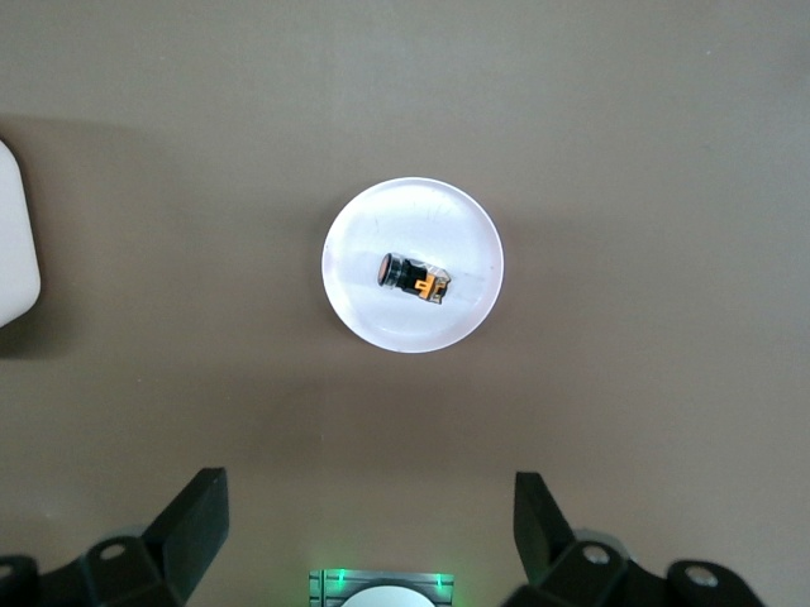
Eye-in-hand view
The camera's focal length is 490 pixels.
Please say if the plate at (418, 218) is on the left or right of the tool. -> right
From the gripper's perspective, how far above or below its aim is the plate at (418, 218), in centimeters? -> up by 11.0 cm
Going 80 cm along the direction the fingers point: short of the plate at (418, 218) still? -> no
